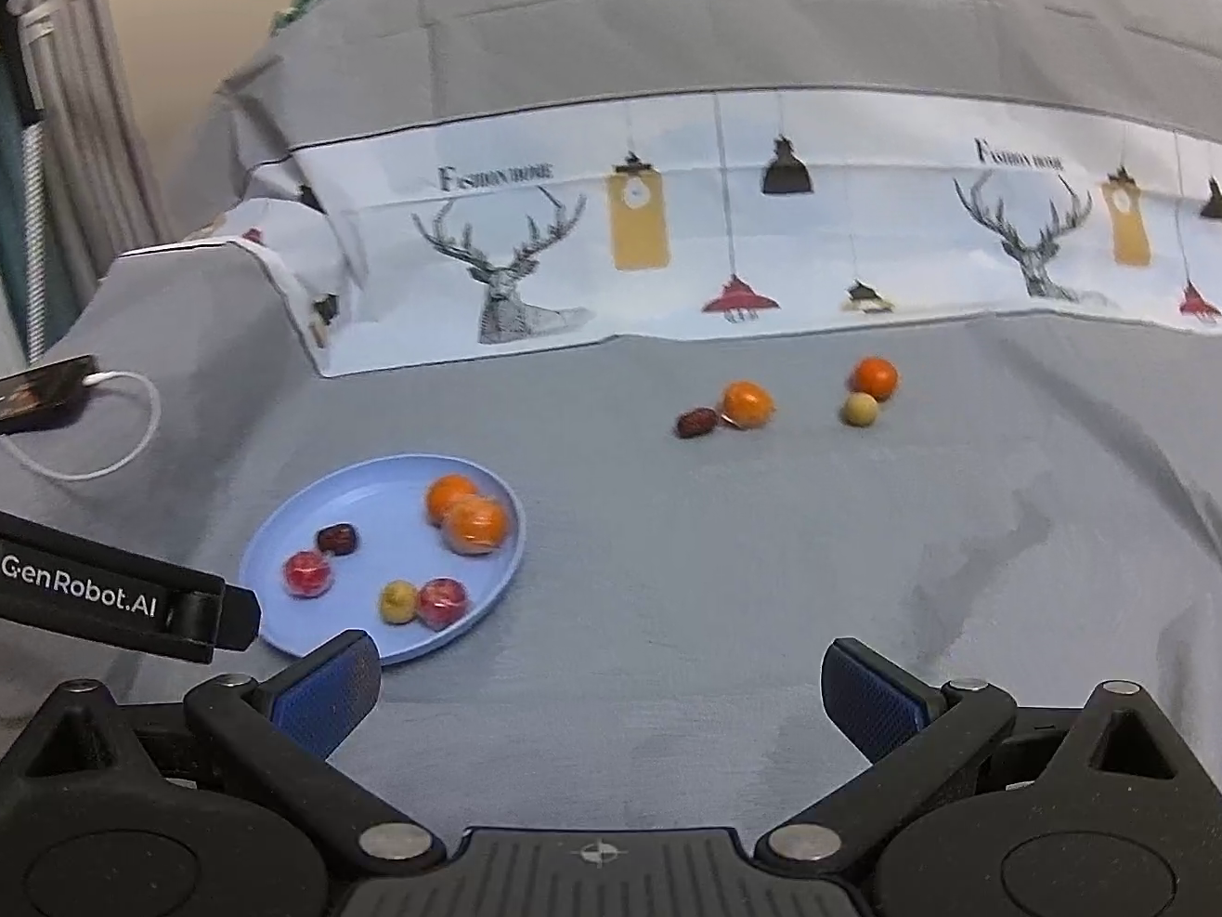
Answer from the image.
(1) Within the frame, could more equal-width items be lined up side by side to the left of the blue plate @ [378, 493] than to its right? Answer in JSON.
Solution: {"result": "no"}
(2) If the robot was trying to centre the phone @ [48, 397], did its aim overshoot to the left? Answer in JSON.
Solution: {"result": "no"}
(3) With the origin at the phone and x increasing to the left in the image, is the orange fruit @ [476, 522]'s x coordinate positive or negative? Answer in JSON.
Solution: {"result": "negative"}
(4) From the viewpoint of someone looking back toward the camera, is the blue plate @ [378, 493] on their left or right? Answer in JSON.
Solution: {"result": "right"}
